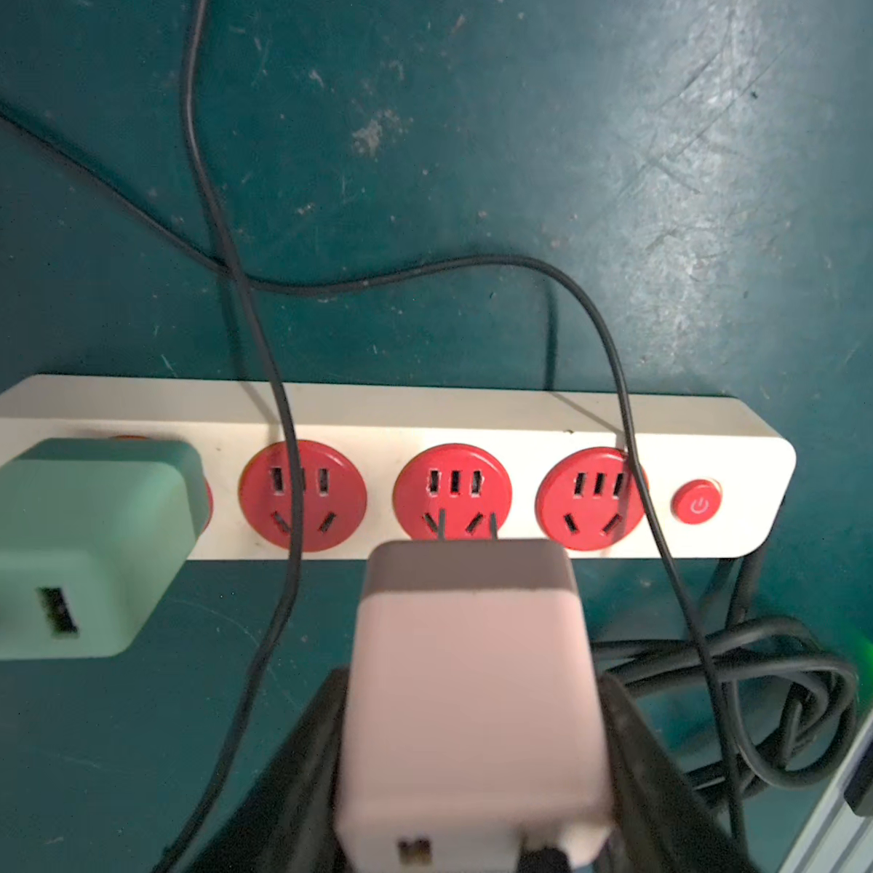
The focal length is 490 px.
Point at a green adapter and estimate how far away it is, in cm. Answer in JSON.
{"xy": [58, 550], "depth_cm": 9.2}
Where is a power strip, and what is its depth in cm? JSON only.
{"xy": [514, 438], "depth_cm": 14.5}
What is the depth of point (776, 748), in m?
0.23
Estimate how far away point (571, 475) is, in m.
0.15
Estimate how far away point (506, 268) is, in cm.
15.1
